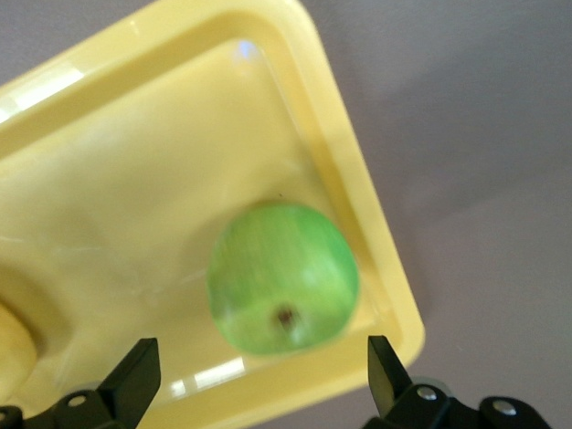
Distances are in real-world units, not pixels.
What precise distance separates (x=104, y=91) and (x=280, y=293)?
0.127m

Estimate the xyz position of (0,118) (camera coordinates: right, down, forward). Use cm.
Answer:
(-12.9, -4.3, 15.8)

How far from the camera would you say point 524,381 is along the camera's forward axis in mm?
312

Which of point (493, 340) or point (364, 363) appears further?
point (493, 340)

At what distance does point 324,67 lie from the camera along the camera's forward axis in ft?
0.500

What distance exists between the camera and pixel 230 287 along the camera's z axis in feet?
0.524

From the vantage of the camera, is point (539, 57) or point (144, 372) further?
point (539, 57)

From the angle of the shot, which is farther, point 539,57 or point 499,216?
point 499,216

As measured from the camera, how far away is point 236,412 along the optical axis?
26.6 cm

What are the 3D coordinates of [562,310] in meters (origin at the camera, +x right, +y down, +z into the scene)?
(0.218, 0.076, 0.275)

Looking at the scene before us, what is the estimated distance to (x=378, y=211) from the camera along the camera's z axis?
0.187 m

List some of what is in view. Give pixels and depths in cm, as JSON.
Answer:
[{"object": "apple", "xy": [283, 278], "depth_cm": 15.5}]

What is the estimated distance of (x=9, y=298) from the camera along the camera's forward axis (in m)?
0.228

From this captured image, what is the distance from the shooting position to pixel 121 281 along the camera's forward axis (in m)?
0.229

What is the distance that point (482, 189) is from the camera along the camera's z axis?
0.724 ft

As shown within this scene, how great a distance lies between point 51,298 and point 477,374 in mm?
339

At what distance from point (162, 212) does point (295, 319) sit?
0.103m

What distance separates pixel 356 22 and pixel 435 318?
213 millimetres
